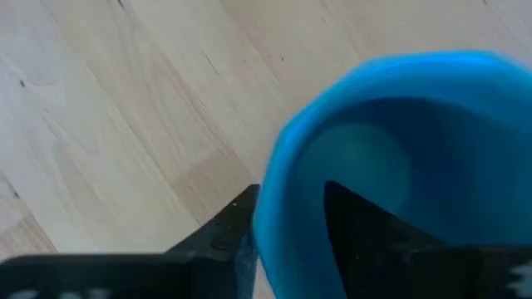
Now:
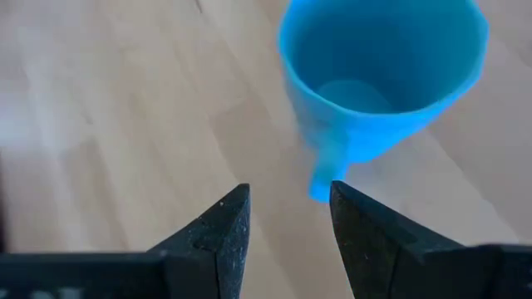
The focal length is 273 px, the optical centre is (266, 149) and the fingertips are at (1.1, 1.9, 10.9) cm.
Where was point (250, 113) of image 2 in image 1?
[220, 168]
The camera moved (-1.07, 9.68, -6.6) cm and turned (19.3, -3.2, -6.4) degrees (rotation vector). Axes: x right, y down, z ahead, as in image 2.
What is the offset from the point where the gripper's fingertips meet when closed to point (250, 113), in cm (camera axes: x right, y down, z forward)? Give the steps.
Match in image 1: (220, 168)
Lens distortion: small
Without the rotation = (220, 168) rotated by (-19.3, 3.2, 6.4) degrees = (225, 261)
Shift in y = 261 - 113 = 148 px
Pixels from centre = 261 - 149 = 112 px
Depth = (focal length × move down - pixels from centre × move ahead) / shift = (273 × 9.68 - 112 × (-6.6)) / 148 = (2642.64 - (-739.2)) / 148 = 3381.84 / 148 = 22.9 cm
Right of the camera = (x - centre x) × depth / focal length = (250 - 266) × 22.9 / 273 = -1.3 cm
Down from the camera = (y - centre y) × depth / focal length = (113 - 149) × 22.9 / 273 = -3.0 cm
Offset = (right, down, depth) - fingertips = (-1.3, -3.0, 22.9) - (1.1, 1.9, 10.9) = (-2.4, -4.9, 12.0) cm
Is that point where the fingertips would close? no
